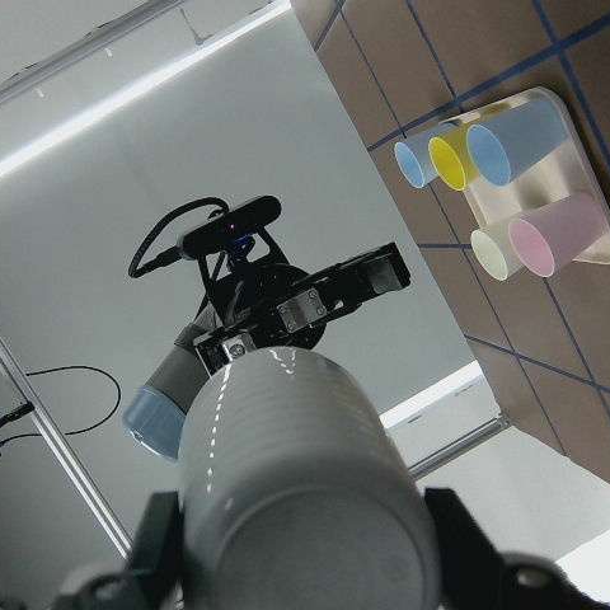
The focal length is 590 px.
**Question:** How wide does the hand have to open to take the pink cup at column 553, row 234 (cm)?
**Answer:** 6.7 cm

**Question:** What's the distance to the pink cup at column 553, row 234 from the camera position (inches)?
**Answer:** 25.2 in

